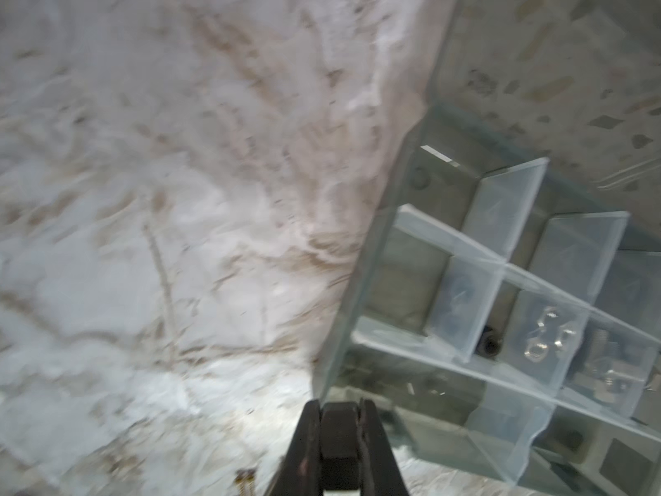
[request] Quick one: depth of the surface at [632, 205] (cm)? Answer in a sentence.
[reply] It's roughly 24.6 centimetres from the lens.
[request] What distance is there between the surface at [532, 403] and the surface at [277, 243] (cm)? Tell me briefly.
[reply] Straight line: 20.6 centimetres.
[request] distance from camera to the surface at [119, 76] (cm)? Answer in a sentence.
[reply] The camera is 18.0 centimetres from the surface at [119, 76].
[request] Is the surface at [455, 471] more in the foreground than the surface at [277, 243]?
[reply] No
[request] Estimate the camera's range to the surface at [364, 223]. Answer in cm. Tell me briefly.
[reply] Estimated at 20.8 centimetres.
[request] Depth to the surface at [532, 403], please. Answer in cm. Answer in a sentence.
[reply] Its depth is about 18.4 centimetres.
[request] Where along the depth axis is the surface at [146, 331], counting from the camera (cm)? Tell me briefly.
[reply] Looks like 18.9 centimetres.
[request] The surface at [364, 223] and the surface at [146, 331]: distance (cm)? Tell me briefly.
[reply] Around 16.3 centimetres.
